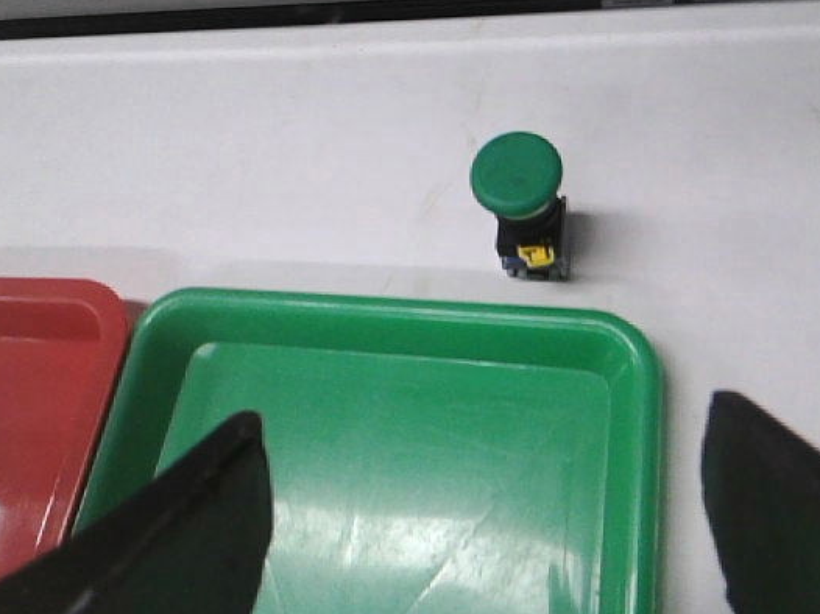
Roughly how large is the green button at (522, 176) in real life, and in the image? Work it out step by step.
Real size ≈ 3.7 cm
Opposite edges: (471, 176), (561, 176)
Size in pixels = 561 - 471 = 90 px
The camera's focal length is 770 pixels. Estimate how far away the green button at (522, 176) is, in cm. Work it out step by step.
Depth = focal length * real size / size in pixels = 770 * 3.7 / 90 = 31.7 cm
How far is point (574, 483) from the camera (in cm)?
32.8
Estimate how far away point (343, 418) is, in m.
0.361
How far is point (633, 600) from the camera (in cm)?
27.9
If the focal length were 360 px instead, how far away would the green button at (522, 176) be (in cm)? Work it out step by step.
Depth = focal length * real size / size in pixels = 360 * 3.7 / 90 = 14.8 cm
